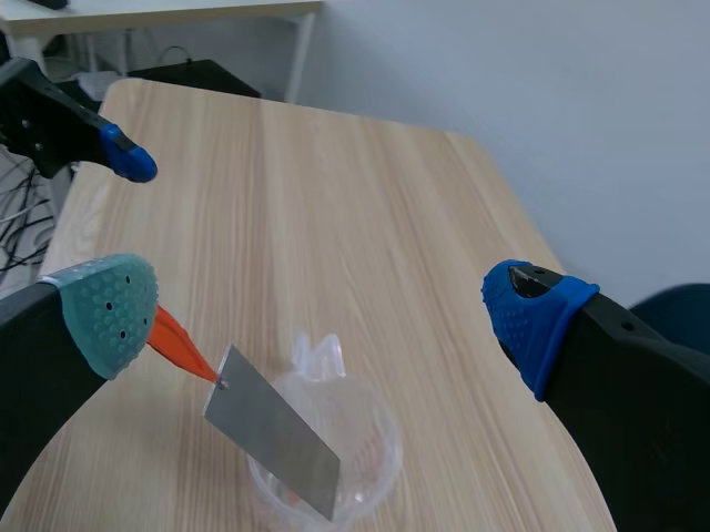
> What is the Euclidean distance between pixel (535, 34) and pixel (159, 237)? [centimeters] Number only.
65.7
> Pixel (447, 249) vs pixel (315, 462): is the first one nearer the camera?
No.
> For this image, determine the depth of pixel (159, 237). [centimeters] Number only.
43.7
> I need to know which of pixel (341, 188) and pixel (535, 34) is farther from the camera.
pixel (535, 34)
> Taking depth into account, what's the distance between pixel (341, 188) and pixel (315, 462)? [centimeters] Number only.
36.6
